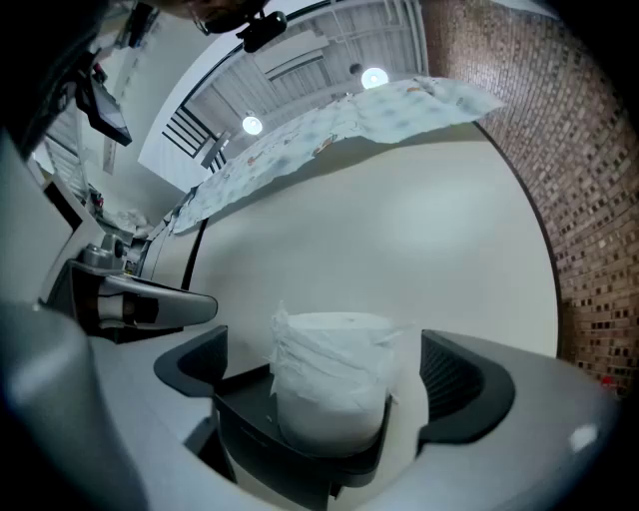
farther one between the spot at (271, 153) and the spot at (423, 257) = spot at (271, 153)
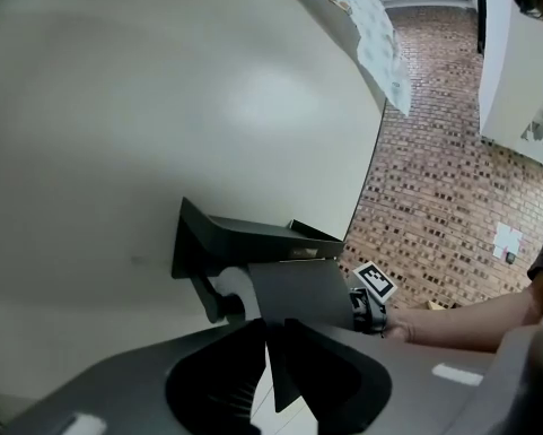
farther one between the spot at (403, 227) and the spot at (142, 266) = spot at (403, 227)
